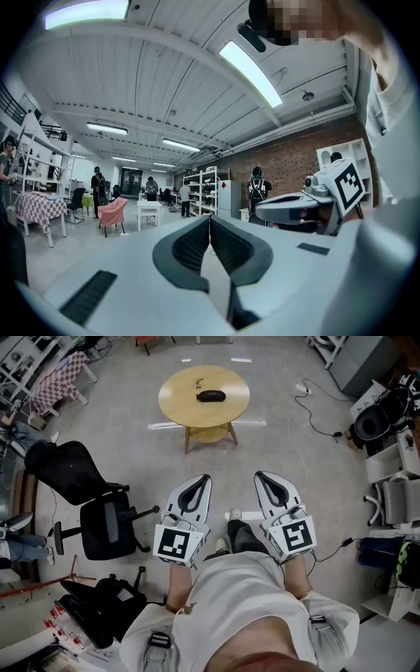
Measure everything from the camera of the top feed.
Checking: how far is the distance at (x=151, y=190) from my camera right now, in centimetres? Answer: About 336.5 cm.
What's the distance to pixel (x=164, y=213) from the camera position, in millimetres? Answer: Depth: 4228 mm.
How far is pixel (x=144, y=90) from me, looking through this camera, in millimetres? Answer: Around 1348 mm.
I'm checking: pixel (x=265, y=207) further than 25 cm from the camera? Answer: no
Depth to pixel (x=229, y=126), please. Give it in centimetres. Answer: Depth: 252.3 cm.
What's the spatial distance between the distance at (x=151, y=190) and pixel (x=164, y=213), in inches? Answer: Best guess: 62.3 in.
